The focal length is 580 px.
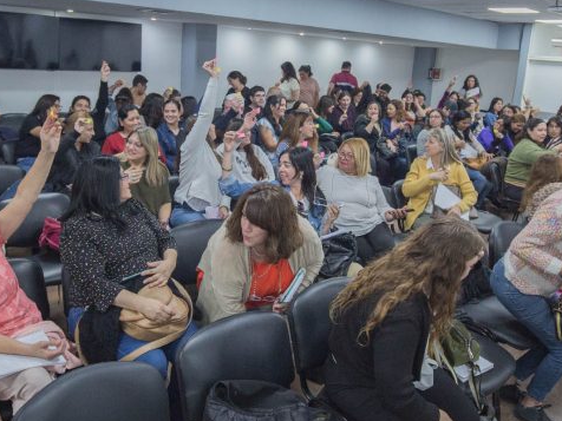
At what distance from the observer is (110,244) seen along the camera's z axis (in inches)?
101

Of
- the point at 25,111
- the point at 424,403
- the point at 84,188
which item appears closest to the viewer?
the point at 424,403

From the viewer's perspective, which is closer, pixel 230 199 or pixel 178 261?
pixel 178 261

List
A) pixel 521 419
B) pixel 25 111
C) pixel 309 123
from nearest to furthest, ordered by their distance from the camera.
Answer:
pixel 521 419 < pixel 309 123 < pixel 25 111

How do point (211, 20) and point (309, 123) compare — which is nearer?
point (309, 123)

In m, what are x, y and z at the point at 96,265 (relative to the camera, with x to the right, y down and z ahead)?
(-0.81, 0.24, 2.48)

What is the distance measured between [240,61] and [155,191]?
7658mm

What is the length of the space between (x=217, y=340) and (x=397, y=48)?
14093 mm

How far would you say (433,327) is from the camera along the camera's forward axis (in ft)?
7.35

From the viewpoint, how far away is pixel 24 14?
775 cm

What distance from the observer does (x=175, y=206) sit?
14.2 feet

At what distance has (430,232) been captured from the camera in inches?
84.7

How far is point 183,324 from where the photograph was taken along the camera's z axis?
8.36 feet

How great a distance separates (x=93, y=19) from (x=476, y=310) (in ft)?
24.4

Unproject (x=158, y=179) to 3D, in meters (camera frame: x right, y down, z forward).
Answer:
(-0.82, -0.21, 3.83)

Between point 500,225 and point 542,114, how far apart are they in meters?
10.4

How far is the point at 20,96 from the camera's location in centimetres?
805

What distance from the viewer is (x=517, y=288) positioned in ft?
9.86

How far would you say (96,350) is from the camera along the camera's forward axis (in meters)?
2.42

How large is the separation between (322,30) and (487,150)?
10.5 feet

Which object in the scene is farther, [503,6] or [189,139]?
[503,6]

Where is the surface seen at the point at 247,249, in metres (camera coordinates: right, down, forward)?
(-0.16, 0.18, 2.72)

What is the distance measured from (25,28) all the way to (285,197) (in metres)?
6.70
